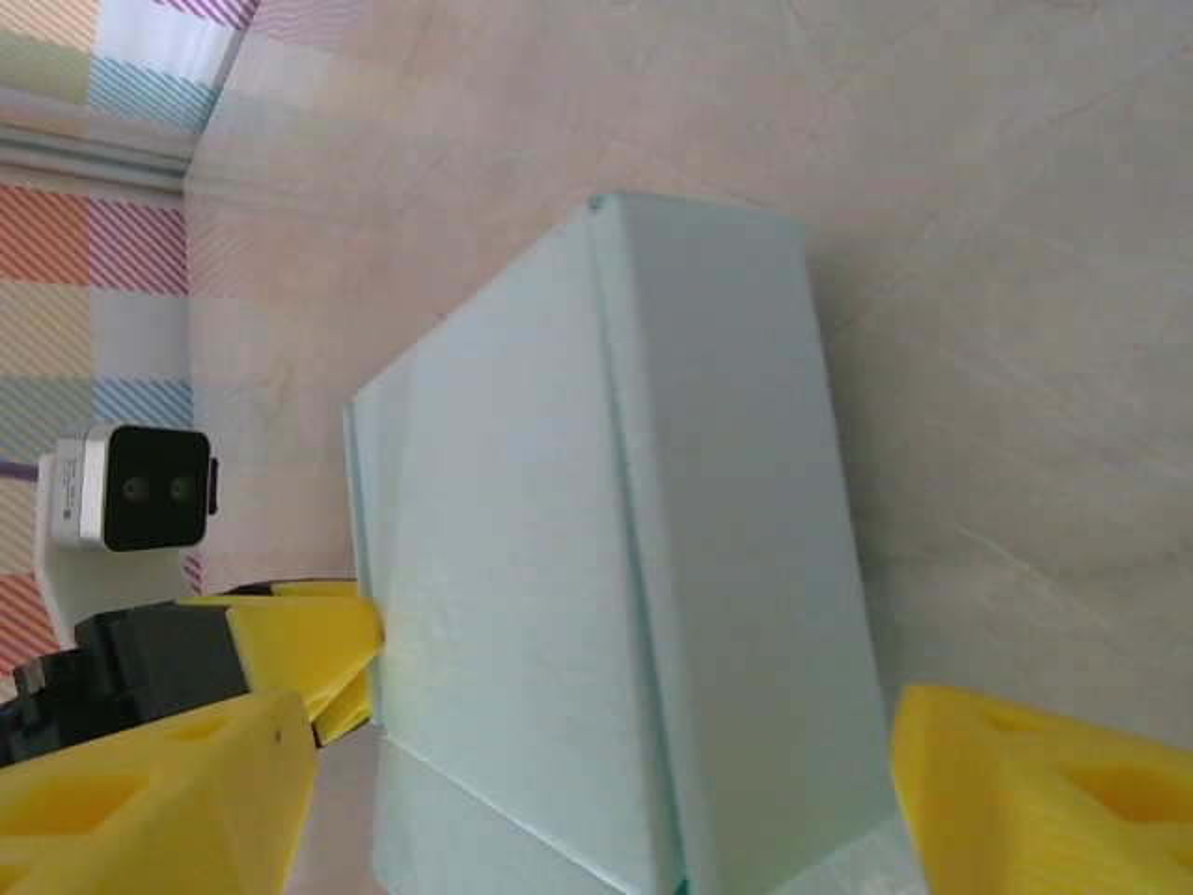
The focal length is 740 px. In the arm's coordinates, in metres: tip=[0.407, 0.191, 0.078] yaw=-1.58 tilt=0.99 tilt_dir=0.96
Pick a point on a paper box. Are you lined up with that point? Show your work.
Paper box: at (560, 560)
Going straight down, the gripper lands at: (677, 704)
Offset right in the image ~ -0.025 m
Offset up in the image ~ 0.018 m
Image right, in the arm's axes = (cos(yaw), sin(yaw)) = (cos(-1.58), sin(-1.58)) = (-0.009, -1.000)
Image up, in the arm's axes = (-sin(yaw), cos(yaw)) = (1.000, -0.009)
Move = offset right * image right + offset up * image up = -0.025 * (-0.009, -1.000) + 0.018 * (1.000, -0.009) = (0.018, 0.025) m
Goal = tip + move = (0.407, 0.191) + (0.018, 0.025) = (0.425, 0.216) m
Distance to move = sqrt(0.018**2 + 0.025**2) = 0.031 m
Lined up (within 0.02 m)? 0.031 >= 0.02, so no
